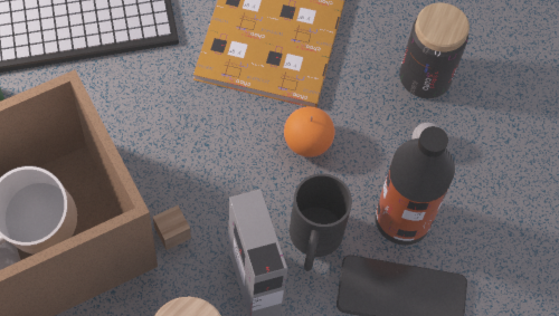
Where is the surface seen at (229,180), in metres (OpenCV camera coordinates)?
(-0.063, 0.028, 1.351)

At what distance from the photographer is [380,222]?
1.311m

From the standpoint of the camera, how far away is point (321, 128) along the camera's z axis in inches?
52.22

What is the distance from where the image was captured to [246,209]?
1157mm

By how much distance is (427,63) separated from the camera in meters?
1.334

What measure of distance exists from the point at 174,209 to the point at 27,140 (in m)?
0.197

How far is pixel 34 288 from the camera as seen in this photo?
45.76 inches

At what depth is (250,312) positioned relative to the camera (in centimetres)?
124.0

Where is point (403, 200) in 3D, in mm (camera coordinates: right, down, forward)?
(138, 48, 1217)

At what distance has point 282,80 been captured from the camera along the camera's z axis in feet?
4.596

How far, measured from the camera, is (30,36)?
4.628 ft
